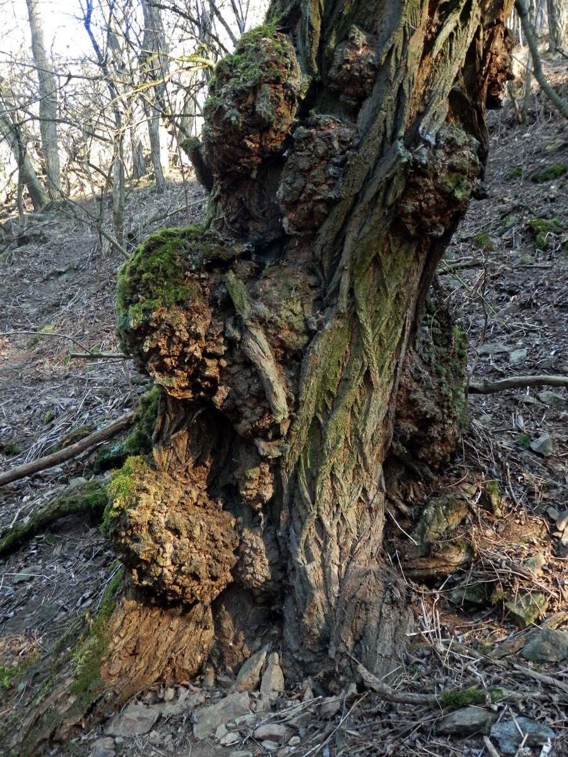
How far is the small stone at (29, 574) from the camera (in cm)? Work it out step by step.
Endpoints: (13, 583), (41, 564)
Physical size ≈ 24.5 cm
Size in pixels = √((41 − 13)² + (583 − 564)²) = 34 px
Focal length ≈ 530 px
Distance = focal length × physical size / size in pixels = 530 × 24.5 / 34 = 381.9 cm
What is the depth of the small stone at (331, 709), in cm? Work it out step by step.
Endpoints: (329, 696), (329, 719)
Physical size ≈ 10.6 cm
Size in pixels = 719 − 696 = 23 px
Distance = focal length × physical size / size in pixels = 530 × 10.6 / 23 = 244.3 cm
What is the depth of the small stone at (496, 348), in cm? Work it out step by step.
Endpoints: (480, 350), (511, 347)
Physical size ≈ 31.0 cm
Size in pixels = √((511 − 480)² + (350 − 347)²) = 31 px
Distance = focal length × physical size / size in pixels = 530 × 31.0 / 31 = 530.0 cm
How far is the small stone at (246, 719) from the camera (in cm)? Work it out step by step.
Endpoints: (233, 720), (257, 720)
Physical size ≈ 11.4 cm
Size in pixels = 257 − 233 = 24 px
Distance = focal length × physical size / size in pixels = 530 × 11.4 / 24 = 251.8 cm
